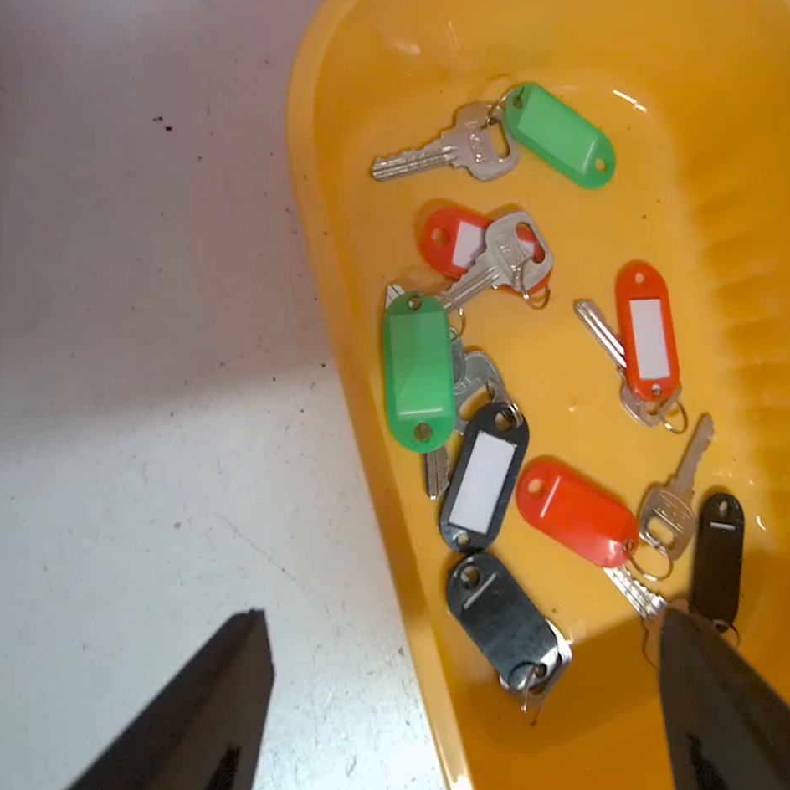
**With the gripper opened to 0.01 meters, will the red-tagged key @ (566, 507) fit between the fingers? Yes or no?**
no

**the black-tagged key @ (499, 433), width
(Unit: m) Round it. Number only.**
0.02

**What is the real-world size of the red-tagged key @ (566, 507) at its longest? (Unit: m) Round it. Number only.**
0.05

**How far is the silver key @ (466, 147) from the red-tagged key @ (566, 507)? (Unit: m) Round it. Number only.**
0.13

